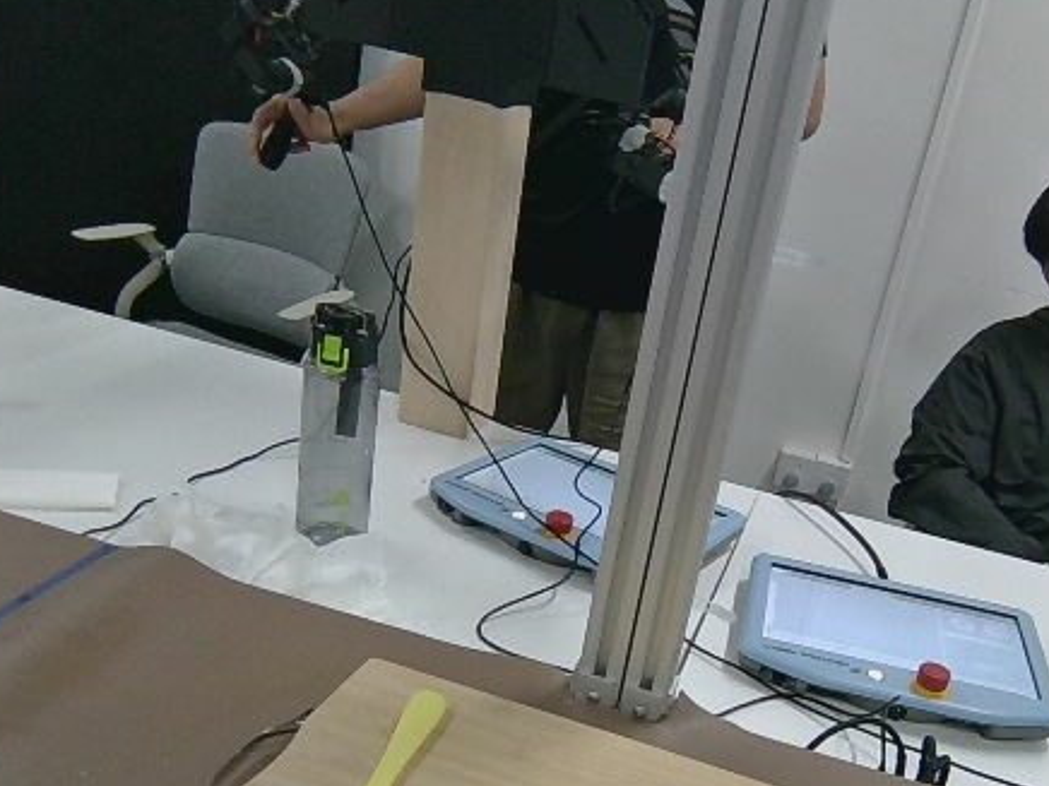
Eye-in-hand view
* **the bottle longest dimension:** 9in
